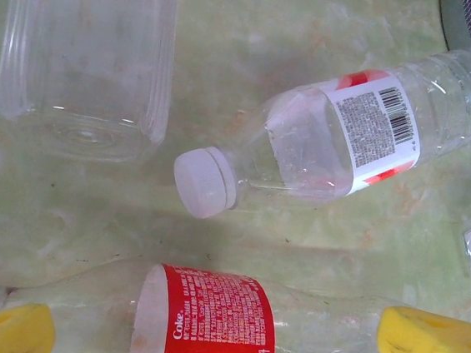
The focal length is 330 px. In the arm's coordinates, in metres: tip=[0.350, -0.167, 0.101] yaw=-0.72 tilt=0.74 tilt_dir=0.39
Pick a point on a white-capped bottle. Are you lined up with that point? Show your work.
White-capped bottle: pixel (319, 141)
Spot straight below the gripper: (182, 287)
Offset right in the picture ≈ 0.063 m
Offset up in the picture ≈ 0.065 m
Picture right, in the arm's axes = (cos(yaw), sin(yaw)) = (cos(-0.72), sin(-0.72)) = (0.752, -0.659)
Picture up, in the arm's axes = (-sin(yaw), cos(yaw)) = (0.659, 0.752)
Move = offset right × picture right + offset up × picture up = 0.063 × (0.752, -0.659) + 0.065 × (0.659, 0.752) = (0.090, 0.007) m
Target = tip + move = (0.350, -0.167) + (0.090, 0.007) = (0.440, -0.160) m
Distance to move = √(0.090² + 0.007²) = 0.090 m
Lined up (within 0.02 m)? 0.090 ≥ 0.02, so no
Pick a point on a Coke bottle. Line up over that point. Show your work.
Coke bottle: pixel (202, 333)
Spot straight below the gripper: (182, 287)
Offset right in the picture ≈ 0.006 m
Offset up in the picture ≈ -0.016 m
Picture right, in the arm's axes = (cos(yaw), sin(yaw)) = (cos(-0.72), sin(-0.72)) = (0.752, -0.659)
Picture up, in the arm's axes = (-sin(yaw), cos(yaw)) = (0.659, 0.752)
Move = offset right × picture right + offset up × picture up = 0.006 × (0.752, -0.659) + (-0.016) × (0.659, 0.752) = (-0.006, -0.016) m
Target = tip + move = (0.350, -0.167) + (-0.006, -0.016) = (0.344, -0.183) m
Distance to move = √((-0.006)² + (-0.016)²) = 0.017 m
Already lined up (within 0.02 m)? 0.017 < 0.02, so yes
